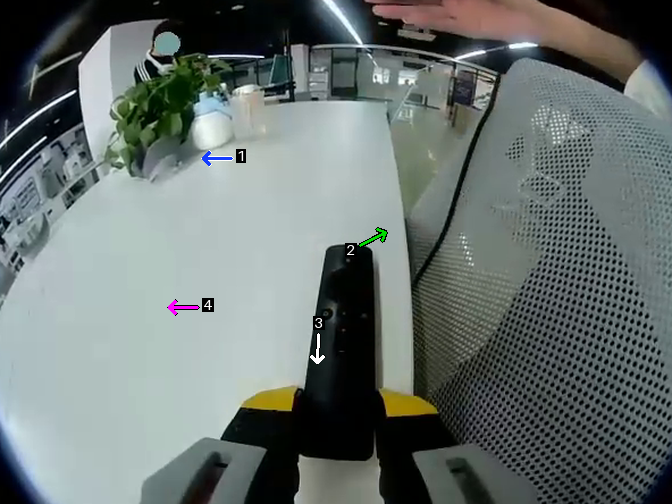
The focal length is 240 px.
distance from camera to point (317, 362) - 0.117 m
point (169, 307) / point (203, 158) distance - 0.418 m
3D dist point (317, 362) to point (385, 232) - 0.142 m
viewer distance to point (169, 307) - 0.165 m
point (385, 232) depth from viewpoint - 0.223 m
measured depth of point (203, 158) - 0.452 m
